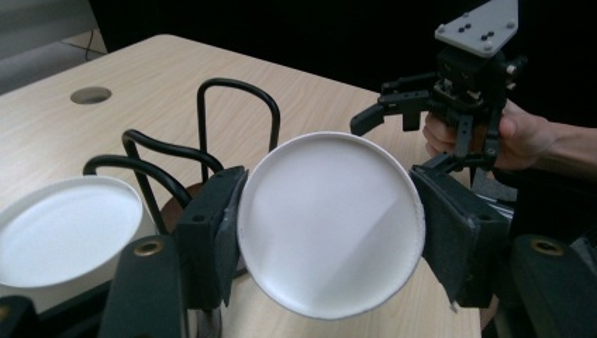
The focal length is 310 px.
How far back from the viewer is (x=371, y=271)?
84 mm

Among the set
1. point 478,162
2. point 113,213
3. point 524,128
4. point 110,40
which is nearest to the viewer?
point 113,213

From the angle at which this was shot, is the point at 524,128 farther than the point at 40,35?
No

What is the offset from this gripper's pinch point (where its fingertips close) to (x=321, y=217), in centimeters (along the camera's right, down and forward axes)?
(-0.3, 0.6, -2.5)

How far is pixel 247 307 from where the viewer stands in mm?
235

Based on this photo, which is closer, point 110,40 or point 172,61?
point 172,61

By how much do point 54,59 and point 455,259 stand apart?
205.2 centimetres

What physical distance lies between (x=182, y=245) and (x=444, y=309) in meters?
0.256

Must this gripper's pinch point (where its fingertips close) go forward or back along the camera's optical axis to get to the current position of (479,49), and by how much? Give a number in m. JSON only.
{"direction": "forward", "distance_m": 0.118}

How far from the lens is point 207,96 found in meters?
0.454

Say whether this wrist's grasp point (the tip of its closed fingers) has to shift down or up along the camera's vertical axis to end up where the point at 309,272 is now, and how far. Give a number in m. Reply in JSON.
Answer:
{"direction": "down", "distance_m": 0.022}

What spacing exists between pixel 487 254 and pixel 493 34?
233 millimetres

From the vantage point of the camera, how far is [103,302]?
0.209ft

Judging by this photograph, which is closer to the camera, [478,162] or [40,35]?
[478,162]

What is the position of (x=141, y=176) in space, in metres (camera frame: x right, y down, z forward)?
(-0.107, 0.005, 0.208)

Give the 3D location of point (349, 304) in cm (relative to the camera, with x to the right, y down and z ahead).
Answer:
(1.4, 3.6, 8.2)

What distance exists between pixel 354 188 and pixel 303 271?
0.091 ft

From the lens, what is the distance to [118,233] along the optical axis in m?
0.118

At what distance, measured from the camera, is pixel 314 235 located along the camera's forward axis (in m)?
0.088

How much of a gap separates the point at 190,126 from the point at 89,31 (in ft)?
5.441

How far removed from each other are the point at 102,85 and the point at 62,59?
1532mm

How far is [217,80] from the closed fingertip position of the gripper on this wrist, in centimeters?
15.5

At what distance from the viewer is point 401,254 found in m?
0.084

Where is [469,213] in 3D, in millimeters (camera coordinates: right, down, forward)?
(40, 10, 71)

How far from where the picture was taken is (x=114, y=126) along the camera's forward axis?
1.230 ft

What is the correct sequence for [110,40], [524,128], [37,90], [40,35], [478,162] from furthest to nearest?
[40,35], [110,40], [37,90], [524,128], [478,162]

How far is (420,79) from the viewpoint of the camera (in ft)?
0.987
